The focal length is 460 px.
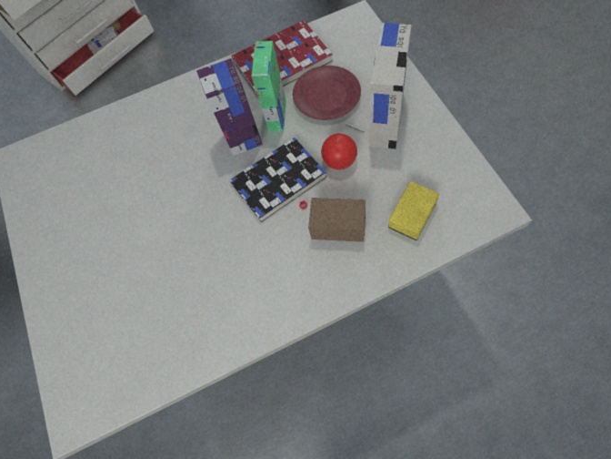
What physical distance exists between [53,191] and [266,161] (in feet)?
1.617

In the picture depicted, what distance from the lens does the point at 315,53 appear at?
1139mm

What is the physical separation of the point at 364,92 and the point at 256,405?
3.382 feet

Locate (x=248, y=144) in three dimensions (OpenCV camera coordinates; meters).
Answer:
(-0.127, -0.192, 1.049)

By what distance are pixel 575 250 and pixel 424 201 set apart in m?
0.991

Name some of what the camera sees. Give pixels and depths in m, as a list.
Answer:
- book (290, 53): 1.147 m
- sponge (413, 210): 0.917 m
- box (230, 106): 0.926 m

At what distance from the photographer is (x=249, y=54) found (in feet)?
3.808

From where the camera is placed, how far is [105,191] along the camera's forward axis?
106.5cm

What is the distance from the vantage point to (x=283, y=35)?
117.4 centimetres

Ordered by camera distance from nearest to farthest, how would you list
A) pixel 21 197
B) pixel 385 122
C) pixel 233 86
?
pixel 233 86
pixel 385 122
pixel 21 197

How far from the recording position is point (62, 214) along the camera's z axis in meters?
1.053

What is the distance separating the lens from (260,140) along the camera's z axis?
3.453 feet

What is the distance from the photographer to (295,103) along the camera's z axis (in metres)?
1.088

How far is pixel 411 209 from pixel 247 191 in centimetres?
34.9

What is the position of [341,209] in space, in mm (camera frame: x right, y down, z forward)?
(72, -41, 911)

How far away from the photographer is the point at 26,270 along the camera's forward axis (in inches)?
39.59

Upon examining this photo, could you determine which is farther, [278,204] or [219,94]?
[278,204]
